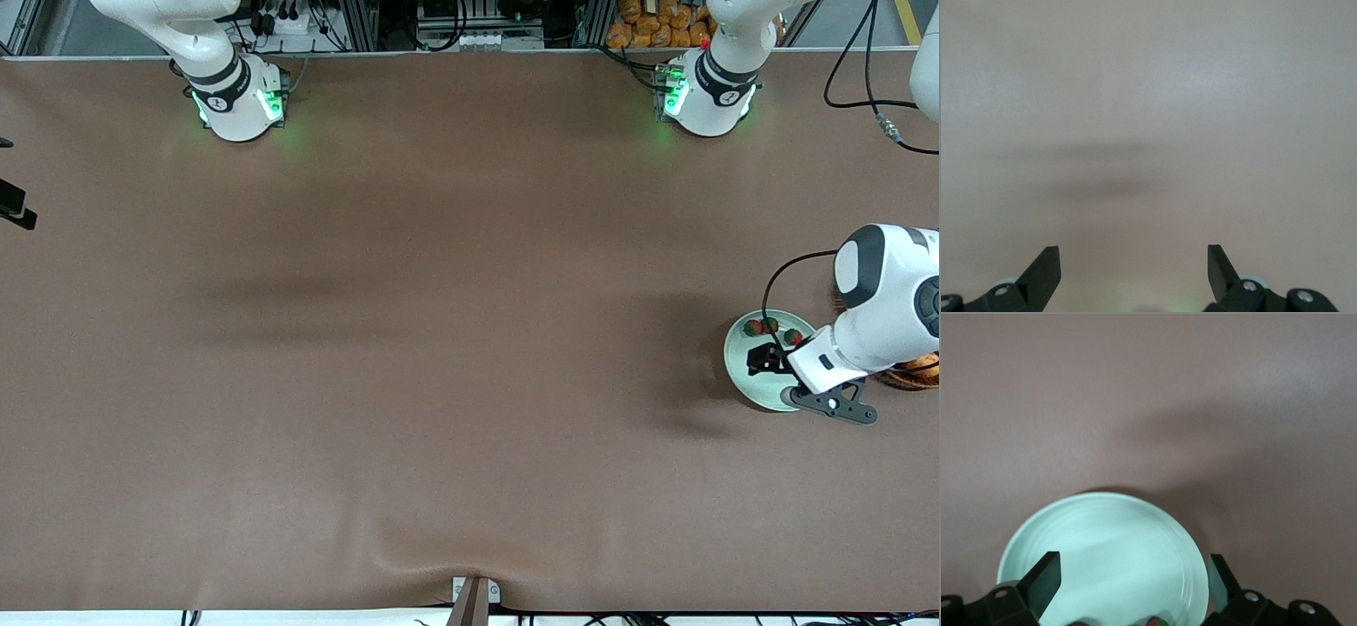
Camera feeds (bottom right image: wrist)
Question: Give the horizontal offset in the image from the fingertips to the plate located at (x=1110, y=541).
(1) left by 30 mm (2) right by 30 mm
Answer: 1

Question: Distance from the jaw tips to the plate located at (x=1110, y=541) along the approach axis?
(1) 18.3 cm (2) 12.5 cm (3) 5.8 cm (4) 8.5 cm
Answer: 4

